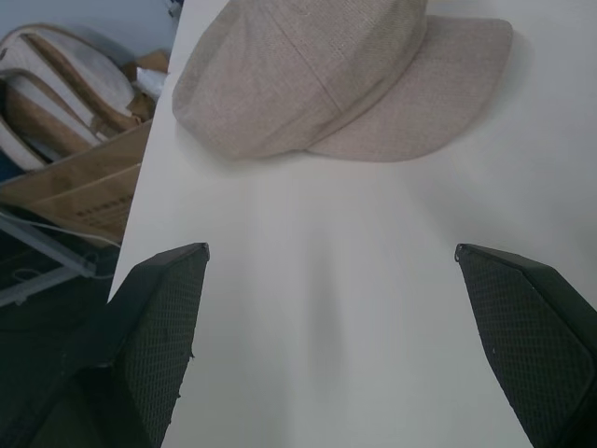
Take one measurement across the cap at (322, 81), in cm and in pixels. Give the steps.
Real size ≈ 23.3 cm
Edge pixels: (178, 81), (498, 81)
Size in pixels = 498 − 178 = 320 px
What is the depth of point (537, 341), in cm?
6.9
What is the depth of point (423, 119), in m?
0.26
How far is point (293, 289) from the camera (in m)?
0.23
